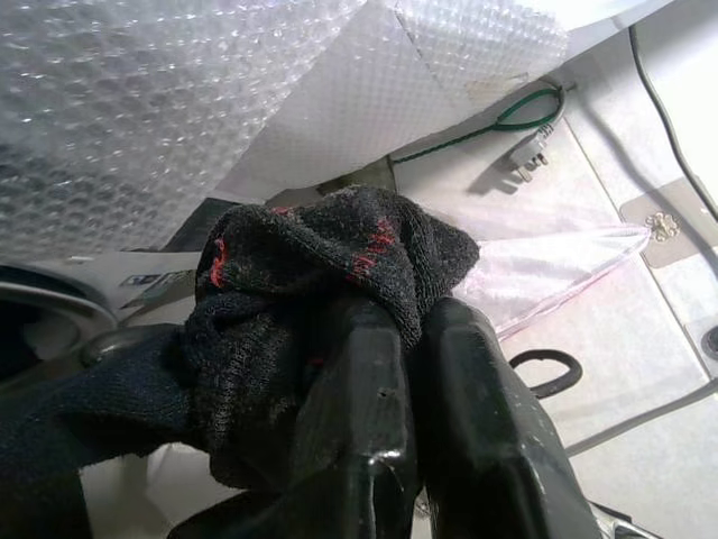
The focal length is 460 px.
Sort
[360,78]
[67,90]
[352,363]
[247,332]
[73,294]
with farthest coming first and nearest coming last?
[73,294], [360,78], [67,90], [247,332], [352,363]

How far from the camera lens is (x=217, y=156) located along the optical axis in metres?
0.219

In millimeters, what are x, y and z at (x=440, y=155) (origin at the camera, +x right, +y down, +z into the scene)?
(96, -139, 567)

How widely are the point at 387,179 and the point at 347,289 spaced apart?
50.9 cm

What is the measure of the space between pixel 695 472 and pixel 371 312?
21.60 inches

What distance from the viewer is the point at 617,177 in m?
0.502

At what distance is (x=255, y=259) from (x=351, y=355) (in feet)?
0.153

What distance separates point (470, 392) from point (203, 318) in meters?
0.065

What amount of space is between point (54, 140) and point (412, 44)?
0.665 ft

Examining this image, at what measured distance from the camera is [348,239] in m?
0.096

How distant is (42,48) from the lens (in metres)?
0.137

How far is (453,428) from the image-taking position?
62 mm

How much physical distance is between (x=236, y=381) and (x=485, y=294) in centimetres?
44.2

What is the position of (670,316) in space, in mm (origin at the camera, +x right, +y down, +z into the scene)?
(324, 51, 480)

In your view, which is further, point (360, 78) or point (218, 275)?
point (360, 78)

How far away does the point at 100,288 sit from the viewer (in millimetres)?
479

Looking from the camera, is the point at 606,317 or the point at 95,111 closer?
the point at 95,111

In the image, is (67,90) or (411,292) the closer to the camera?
(411,292)

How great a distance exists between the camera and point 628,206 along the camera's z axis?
49.7 cm

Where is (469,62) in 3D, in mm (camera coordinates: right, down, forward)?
(75, -145, 322)

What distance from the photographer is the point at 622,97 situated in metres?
0.503

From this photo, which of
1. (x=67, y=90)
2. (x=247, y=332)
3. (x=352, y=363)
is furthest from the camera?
(x=67, y=90)

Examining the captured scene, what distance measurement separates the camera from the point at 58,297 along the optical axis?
1.387ft
